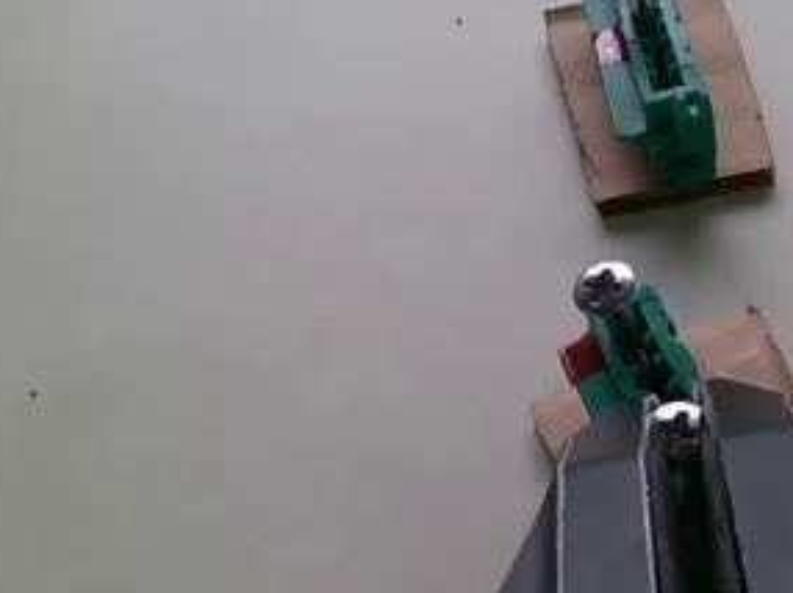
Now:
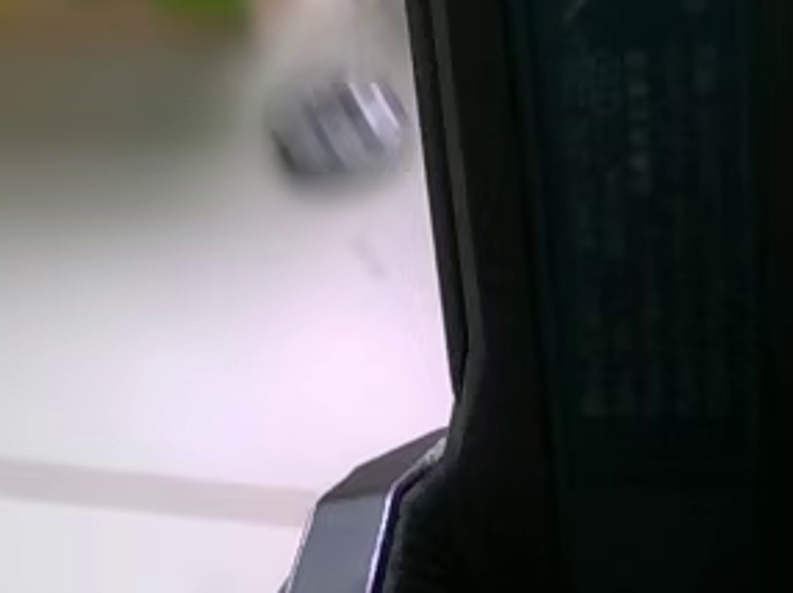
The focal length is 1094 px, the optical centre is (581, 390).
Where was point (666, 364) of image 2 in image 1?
moved
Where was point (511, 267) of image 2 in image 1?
moved
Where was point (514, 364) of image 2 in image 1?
moved
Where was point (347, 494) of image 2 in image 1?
on the gripper
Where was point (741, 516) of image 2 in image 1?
moved
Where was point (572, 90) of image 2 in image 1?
moved
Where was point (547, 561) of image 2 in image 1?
moved
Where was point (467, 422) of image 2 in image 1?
on the gripper
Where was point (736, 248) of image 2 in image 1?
moved
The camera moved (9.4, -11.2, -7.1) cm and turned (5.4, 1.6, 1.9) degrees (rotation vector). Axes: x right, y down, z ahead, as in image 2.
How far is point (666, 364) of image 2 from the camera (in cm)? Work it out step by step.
Same point in image 1: it moved, so can't triangulate
Estimated depth ≈ 7.0 cm
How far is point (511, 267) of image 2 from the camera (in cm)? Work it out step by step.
Same point in image 1: it moved, so can't triangulate
Estimated depth ≈ 7.0 cm
